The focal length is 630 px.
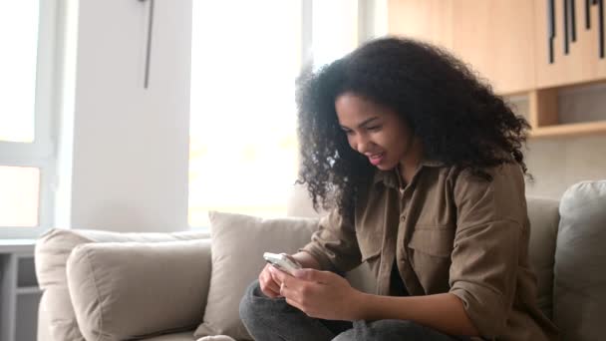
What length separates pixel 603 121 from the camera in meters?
1.92

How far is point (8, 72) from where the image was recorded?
7.68 ft

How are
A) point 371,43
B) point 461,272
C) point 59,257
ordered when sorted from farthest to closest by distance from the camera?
point 59,257, point 371,43, point 461,272

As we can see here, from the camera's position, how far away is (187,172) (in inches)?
100.0

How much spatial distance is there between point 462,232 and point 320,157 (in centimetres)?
49

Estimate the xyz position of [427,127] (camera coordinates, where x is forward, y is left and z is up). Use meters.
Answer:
(1.29, -0.26, 0.09)

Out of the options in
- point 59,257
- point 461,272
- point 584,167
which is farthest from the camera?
point 584,167

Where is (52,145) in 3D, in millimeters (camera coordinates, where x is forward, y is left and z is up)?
(2396, 959, 97)

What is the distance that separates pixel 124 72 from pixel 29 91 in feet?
1.22

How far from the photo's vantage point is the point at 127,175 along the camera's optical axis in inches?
93.0

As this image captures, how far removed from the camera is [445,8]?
2.45m

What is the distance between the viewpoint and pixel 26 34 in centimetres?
238

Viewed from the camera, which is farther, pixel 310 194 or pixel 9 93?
pixel 9 93

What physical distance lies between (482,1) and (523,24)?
0.71 feet

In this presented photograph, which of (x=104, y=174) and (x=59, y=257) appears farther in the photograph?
(x=104, y=174)

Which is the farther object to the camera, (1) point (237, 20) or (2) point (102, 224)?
(1) point (237, 20)

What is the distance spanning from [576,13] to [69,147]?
179 cm

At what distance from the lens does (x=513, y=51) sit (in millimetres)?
2176

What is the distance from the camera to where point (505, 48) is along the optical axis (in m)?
2.21

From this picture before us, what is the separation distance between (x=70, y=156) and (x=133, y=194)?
27 centimetres

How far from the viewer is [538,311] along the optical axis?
1.25 metres

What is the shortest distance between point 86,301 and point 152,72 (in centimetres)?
111

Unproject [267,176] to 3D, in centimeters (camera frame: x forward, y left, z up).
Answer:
(299, 17, -3)
